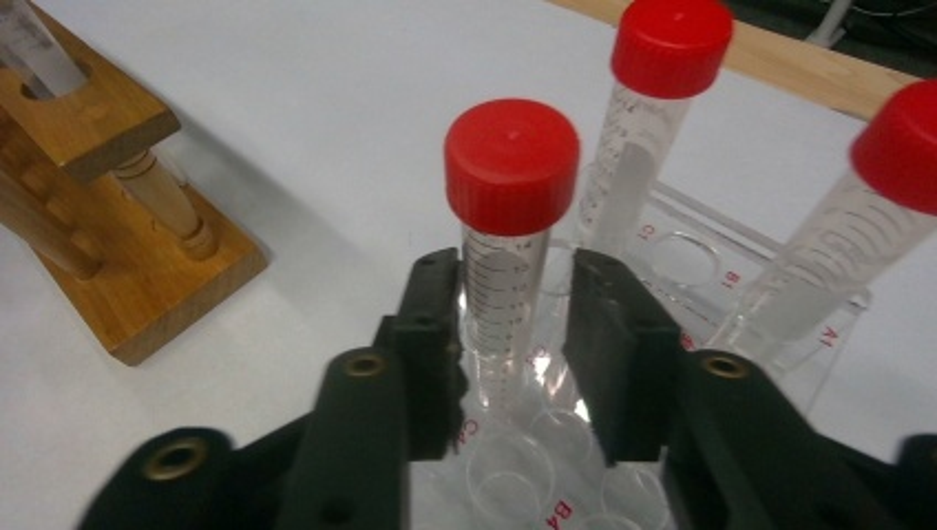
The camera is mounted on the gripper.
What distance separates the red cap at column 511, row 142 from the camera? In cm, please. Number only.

5.8

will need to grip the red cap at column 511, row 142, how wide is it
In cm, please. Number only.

1.6

